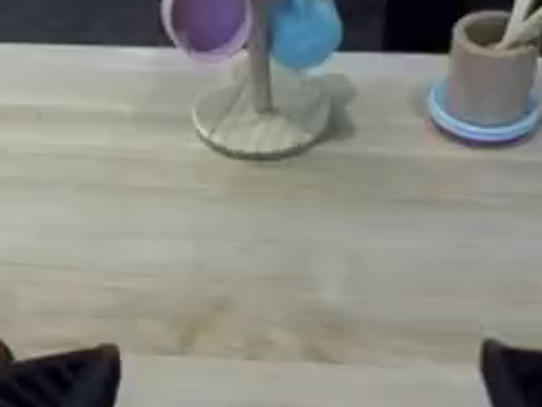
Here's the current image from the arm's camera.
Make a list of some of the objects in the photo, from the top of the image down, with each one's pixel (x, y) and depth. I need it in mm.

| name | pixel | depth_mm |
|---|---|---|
| brown cup | [487, 85] | 536 |
| light blue coaster | [436, 101] | 578 |

